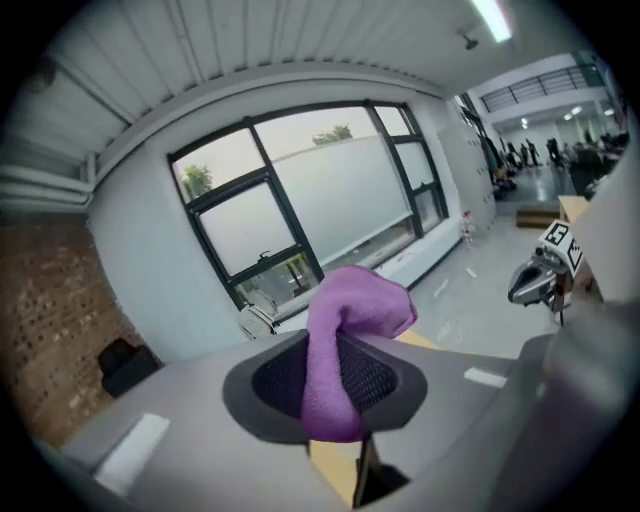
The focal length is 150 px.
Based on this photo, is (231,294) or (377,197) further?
(377,197)

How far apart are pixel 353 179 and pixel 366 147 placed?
53.1 centimetres

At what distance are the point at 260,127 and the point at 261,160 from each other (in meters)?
0.435

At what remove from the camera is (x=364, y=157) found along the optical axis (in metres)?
1.668

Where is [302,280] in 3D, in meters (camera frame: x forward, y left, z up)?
(1.730, 0.190, -0.296)

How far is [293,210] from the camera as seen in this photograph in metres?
1.461

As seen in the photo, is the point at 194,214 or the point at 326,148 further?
the point at 326,148

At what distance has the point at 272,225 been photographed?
4.819 feet

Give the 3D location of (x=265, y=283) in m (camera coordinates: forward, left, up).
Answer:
(1.628, 0.601, -0.321)

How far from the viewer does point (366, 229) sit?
1801 mm

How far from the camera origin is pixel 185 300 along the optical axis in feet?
3.339

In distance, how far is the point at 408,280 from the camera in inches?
66.92

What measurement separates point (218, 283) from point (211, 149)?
4.550 feet

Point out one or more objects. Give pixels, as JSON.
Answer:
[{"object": "cloth", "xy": [345, 320]}]

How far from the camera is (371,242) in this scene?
6.240 feet

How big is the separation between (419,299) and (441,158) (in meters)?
2.277

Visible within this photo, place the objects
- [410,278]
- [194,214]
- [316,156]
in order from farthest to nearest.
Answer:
1. [410,278]
2. [316,156]
3. [194,214]

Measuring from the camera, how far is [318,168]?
1526 millimetres
